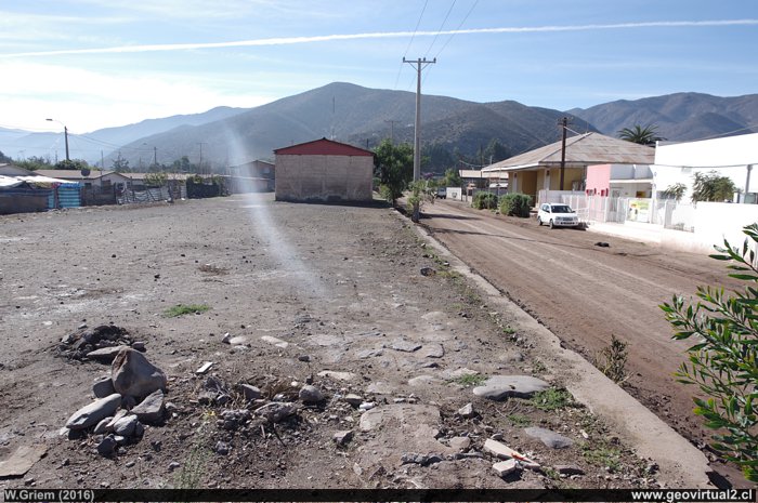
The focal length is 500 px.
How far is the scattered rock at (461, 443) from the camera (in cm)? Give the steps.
Endpoints: (448, 443), (471, 443)
Actual span ≈ 15.4 cm
Span in pixels = 471 − 448 = 23 px
Depth = focal length × actual span / span in pixels = 500 × 15.4 / 23 = 334.8 cm
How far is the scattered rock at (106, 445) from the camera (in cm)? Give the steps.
Endpoints: (108, 435), (108, 457)
Actual span ≈ 15.0 cm
Span in pixels = 457 − 435 = 22 px
Depth = focal length × actual span / span in pixels = 500 × 15.0 / 22 = 340.9 cm
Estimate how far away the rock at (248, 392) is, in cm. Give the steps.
Endpoints: (237, 388), (262, 395)
Actual span ≈ 21.2 cm
Span in pixels = √((262 − 237)² + (395 − 388)²) = 26 px
Depth = focal length × actual span / span in pixels = 500 × 21.2 / 26 = 407.7 cm
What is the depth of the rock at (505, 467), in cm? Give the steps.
Endpoints: (493, 470), (518, 462)
Actual span ≈ 16.3 cm
Span in pixels = √((518 − 493)² + (470 − 462)²) = 26 px
Depth = focal length × actual span / span in pixels = 500 × 16.3 / 26 = 313.5 cm
